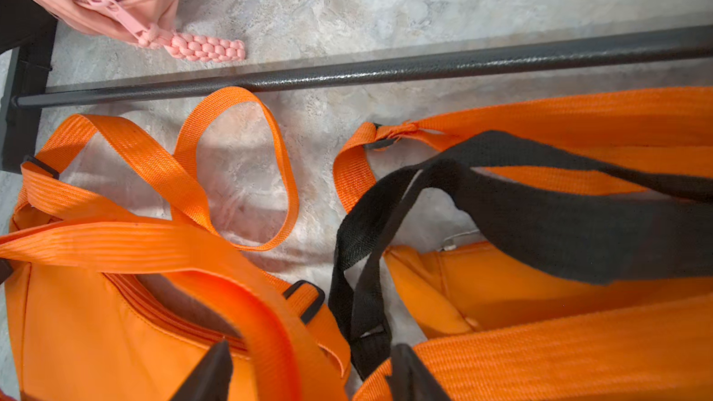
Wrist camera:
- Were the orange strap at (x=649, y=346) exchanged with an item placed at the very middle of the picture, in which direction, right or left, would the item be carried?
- Right
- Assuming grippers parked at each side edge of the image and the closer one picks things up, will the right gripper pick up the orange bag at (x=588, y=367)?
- Yes
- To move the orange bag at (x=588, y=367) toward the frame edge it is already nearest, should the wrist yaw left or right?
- Left
